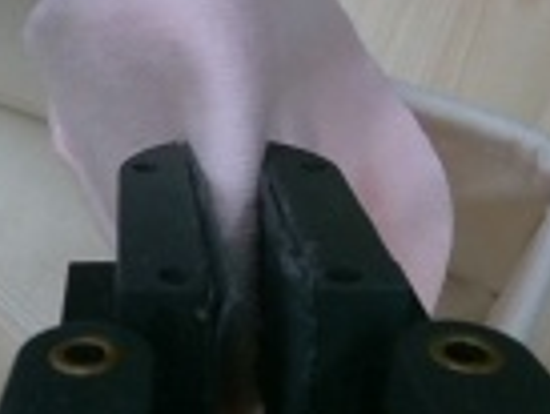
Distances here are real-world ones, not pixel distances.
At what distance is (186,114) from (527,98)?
195mm

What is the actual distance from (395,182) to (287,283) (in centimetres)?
6.5

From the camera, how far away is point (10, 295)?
0.26m

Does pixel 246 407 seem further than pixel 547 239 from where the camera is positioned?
No

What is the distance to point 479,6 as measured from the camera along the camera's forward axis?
296mm

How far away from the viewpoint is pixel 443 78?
0.942 feet

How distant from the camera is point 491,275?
0.23 meters

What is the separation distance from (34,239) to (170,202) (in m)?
0.18

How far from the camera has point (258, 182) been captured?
104 millimetres

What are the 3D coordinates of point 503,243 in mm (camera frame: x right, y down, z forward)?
(51, 8, 207)

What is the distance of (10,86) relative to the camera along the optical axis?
0.27 m

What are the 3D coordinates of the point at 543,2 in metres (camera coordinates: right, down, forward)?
(0.086, -0.067, 0.293)

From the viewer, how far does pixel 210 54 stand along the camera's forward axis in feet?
0.34

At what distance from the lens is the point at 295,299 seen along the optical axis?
8.4 cm

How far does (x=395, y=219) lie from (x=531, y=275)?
1.03 inches

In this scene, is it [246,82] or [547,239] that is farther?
[547,239]
